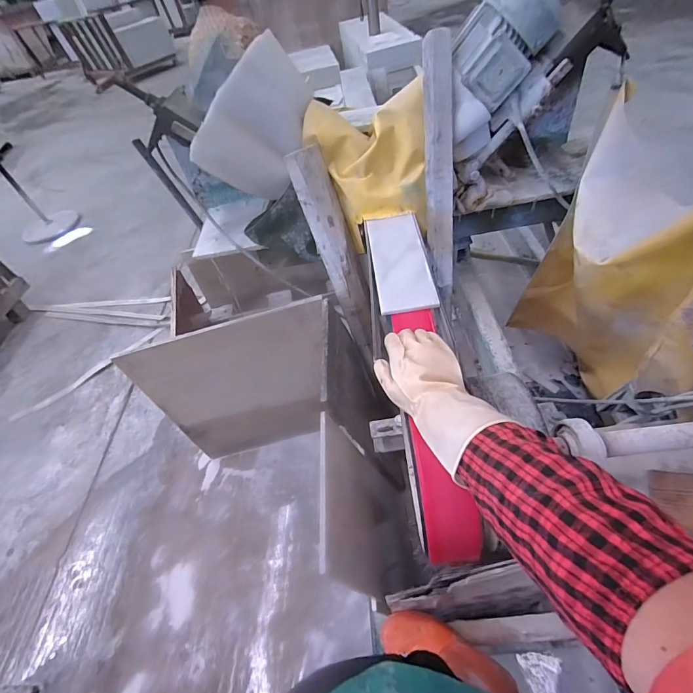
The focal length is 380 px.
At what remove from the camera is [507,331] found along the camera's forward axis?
1531 mm

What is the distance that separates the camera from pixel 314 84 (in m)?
2.198

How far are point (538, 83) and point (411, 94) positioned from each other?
254 millimetres

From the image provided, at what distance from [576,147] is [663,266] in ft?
2.208

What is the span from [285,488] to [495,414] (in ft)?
3.335

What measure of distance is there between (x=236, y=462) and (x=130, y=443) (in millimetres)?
465

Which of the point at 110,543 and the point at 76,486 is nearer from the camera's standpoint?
the point at 110,543

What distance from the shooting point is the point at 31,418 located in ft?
5.307

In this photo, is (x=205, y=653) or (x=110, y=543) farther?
(x=110, y=543)

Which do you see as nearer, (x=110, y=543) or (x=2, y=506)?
(x=110, y=543)

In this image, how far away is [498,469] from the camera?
325 mm

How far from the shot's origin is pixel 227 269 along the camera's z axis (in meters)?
1.649

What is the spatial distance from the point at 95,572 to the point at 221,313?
1084mm

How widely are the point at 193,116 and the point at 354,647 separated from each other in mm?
1352

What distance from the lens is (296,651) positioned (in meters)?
0.996

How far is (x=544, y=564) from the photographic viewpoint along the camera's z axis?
0.836 feet

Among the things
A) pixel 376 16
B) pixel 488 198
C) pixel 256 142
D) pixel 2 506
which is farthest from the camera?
pixel 376 16

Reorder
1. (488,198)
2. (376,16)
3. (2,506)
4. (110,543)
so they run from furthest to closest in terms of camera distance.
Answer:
(376,16)
(2,506)
(110,543)
(488,198)

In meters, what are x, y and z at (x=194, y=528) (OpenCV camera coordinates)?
(-0.494, 0.590, 1.229)

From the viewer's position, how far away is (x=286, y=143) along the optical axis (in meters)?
0.832

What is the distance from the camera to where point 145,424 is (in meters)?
1.519

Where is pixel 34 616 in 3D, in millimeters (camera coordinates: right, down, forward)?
(-941, 814, 1141)

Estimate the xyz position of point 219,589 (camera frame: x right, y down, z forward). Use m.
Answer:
(-0.371, 0.712, 1.107)
